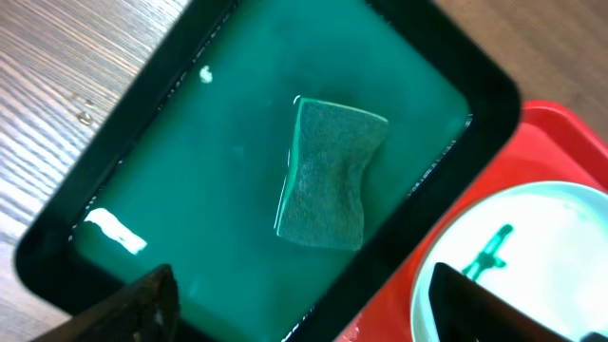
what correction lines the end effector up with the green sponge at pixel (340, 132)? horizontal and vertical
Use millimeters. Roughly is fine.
Right: 24 mm; up: 4 mm.
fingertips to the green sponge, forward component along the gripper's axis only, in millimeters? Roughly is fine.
Around 129 mm.
